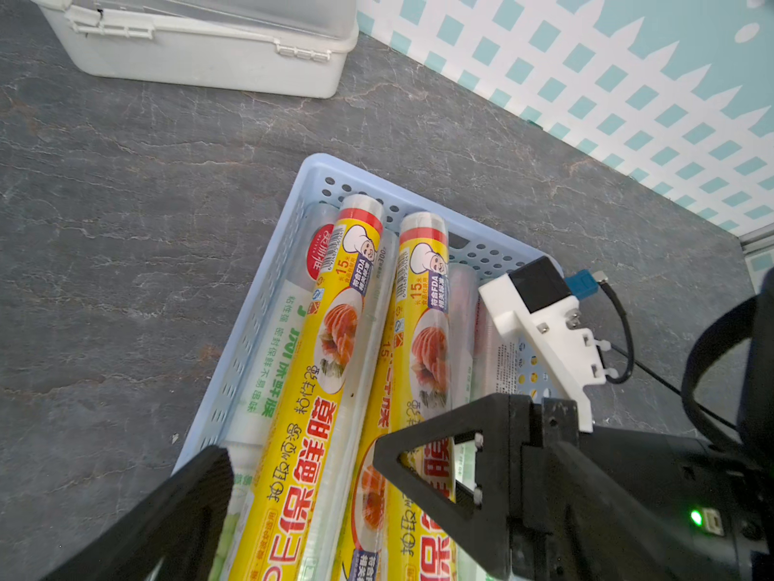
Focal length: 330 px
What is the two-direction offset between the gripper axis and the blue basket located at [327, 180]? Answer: 1.8 inches left, 1.4 inches up
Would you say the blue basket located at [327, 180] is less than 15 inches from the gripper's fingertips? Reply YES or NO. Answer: YES
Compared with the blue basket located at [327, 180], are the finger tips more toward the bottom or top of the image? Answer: bottom
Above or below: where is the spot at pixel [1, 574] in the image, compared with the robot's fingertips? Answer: below
